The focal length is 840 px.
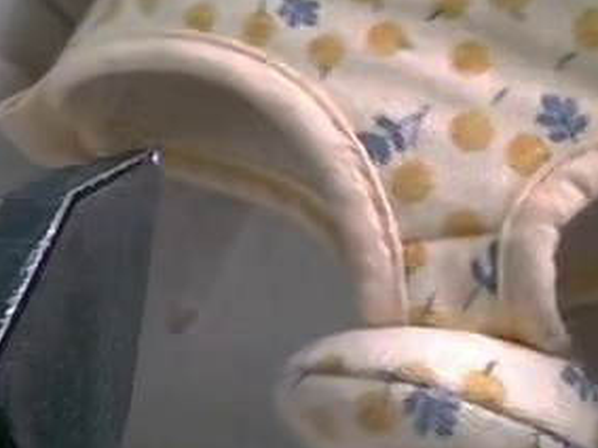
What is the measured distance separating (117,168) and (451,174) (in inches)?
1.51

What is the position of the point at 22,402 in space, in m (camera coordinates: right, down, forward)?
(-0.021, 0.013, 0.065)

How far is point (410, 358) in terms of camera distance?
0.293 ft

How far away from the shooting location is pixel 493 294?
9.3 cm

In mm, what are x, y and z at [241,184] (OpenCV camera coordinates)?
(-8, -6, 121)

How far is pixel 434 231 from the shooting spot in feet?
0.328

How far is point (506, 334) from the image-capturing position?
0.093 metres

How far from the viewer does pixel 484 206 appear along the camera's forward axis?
9.7cm

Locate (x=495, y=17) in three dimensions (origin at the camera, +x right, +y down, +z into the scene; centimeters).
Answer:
(2.5, -2.6, 10.3)

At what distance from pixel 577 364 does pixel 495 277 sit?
0.52 inches

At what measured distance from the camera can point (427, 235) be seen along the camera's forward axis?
3.94 inches

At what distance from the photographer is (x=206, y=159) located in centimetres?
12.2

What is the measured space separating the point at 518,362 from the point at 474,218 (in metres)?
0.018

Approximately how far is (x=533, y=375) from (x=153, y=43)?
0.215ft

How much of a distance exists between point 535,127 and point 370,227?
2.3cm

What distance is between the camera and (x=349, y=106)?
0.105m

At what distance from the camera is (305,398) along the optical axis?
94 millimetres
